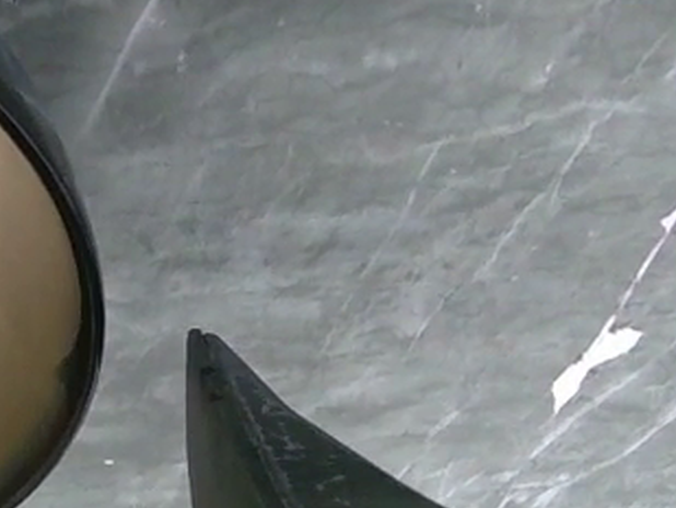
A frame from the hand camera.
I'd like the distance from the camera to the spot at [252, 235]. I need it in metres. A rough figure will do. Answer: 0.21 metres.
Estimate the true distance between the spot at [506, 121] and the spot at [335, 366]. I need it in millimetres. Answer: 77 millimetres.
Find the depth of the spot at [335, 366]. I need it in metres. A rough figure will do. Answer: 0.25 metres.
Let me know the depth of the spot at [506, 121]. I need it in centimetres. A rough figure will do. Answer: 21 centimetres.
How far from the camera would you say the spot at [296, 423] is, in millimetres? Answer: 104 millimetres.
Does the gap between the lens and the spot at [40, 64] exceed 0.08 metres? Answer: Yes.
